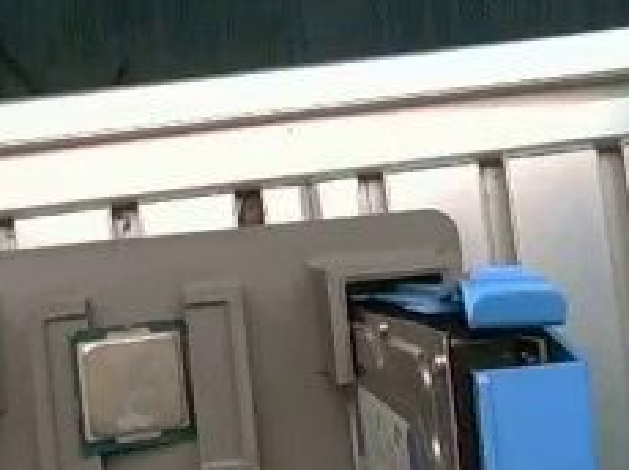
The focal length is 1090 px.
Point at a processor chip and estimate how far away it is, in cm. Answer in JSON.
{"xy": [132, 378], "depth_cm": 32.8}
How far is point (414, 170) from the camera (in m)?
0.353
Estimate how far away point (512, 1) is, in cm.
121.0
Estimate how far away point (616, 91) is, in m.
0.358
